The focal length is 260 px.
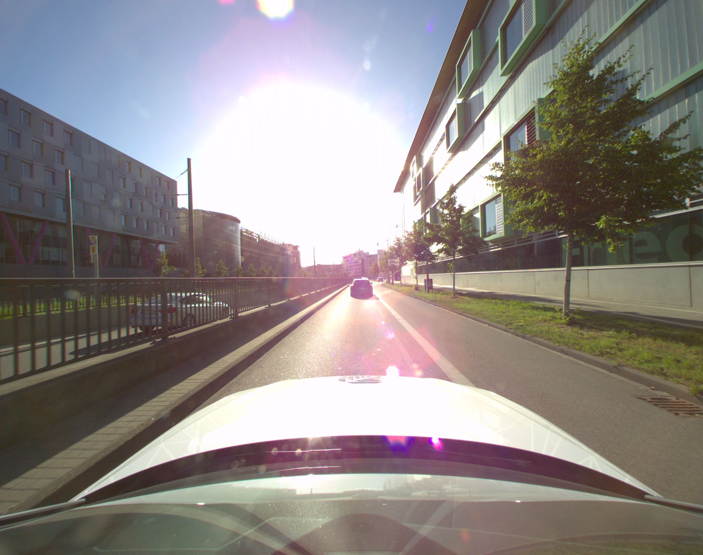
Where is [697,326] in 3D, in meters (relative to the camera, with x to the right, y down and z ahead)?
(7.75, 1.14, 5.98)

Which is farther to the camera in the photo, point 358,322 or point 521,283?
point 521,283

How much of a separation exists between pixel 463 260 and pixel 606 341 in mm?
38372

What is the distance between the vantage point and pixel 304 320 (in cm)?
943

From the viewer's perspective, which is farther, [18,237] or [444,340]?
[18,237]

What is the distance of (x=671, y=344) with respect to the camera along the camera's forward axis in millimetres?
4977

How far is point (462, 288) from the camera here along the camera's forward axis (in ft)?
78.8

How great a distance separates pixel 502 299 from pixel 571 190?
321 inches

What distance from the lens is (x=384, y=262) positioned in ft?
151

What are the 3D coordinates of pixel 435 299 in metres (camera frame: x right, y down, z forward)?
(4.66, 1.37, 15.47)

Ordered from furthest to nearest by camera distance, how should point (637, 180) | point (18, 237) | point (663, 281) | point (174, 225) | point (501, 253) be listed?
point (174, 225)
point (18, 237)
point (501, 253)
point (663, 281)
point (637, 180)

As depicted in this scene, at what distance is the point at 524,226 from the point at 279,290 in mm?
8969

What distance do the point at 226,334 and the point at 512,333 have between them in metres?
7.01

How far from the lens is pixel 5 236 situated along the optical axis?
35838mm

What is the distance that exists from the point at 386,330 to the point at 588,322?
558 cm

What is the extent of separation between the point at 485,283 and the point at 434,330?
1771 cm

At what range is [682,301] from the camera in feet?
28.9

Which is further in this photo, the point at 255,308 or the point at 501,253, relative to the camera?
the point at 501,253

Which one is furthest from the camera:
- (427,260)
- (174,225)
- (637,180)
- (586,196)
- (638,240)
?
(174,225)

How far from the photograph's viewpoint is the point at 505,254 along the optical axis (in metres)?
26.6

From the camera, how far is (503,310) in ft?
33.1

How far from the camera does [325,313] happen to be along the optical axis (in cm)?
1121

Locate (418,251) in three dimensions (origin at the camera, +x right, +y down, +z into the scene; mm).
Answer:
(6246, -2445, 26499)
